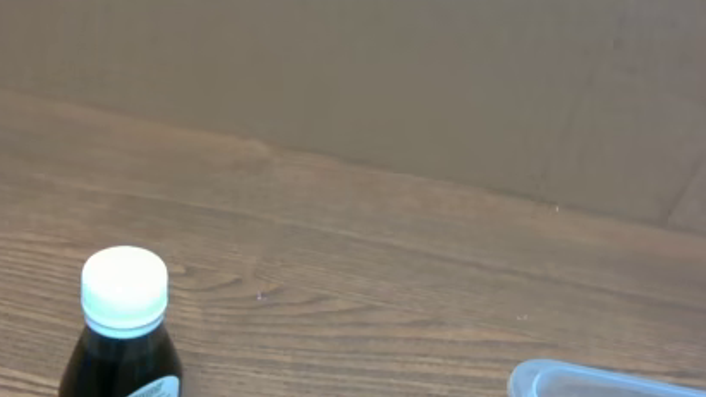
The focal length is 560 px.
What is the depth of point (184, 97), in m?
0.578
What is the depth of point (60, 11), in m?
0.543
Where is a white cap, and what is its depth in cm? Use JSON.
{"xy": [124, 274], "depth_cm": 19.5}
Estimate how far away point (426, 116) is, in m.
0.565
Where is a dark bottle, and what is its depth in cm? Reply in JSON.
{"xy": [121, 380], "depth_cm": 20.4}
